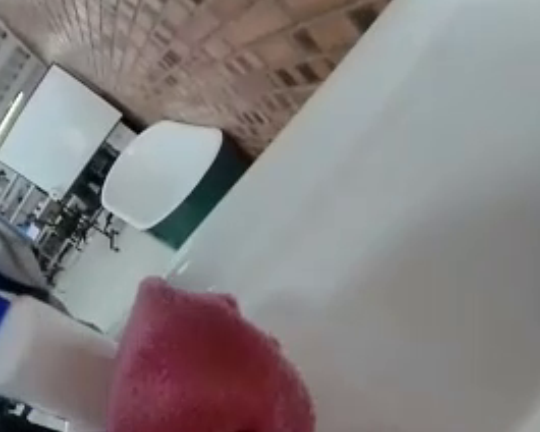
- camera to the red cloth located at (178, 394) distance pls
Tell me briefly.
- Maybe 0.071 metres.
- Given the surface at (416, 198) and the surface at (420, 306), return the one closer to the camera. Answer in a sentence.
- The nearer one is the surface at (420, 306).
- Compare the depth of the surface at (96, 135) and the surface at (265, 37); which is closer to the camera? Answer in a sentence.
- The surface at (265, 37) sits closer.
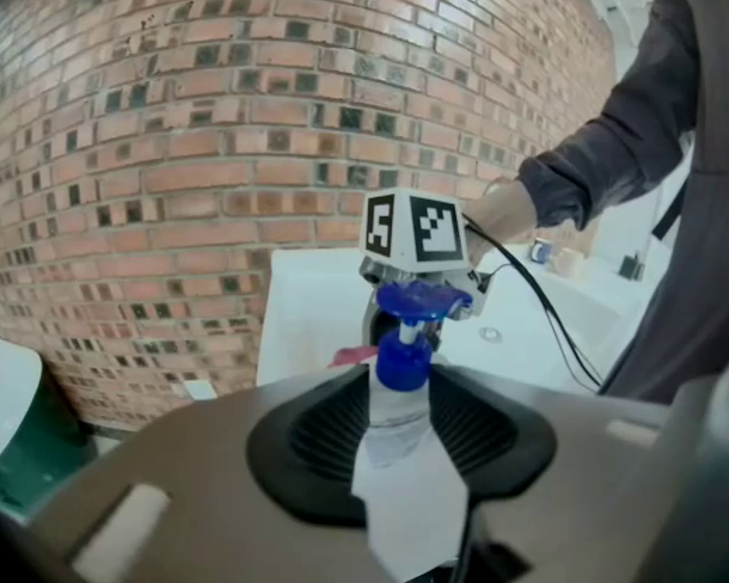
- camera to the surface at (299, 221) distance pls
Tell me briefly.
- Maybe 0.447 metres.
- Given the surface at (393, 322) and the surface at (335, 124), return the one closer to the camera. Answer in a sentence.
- The nearer one is the surface at (393, 322).
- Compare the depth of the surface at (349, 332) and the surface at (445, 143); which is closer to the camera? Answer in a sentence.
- The surface at (349, 332) sits closer.
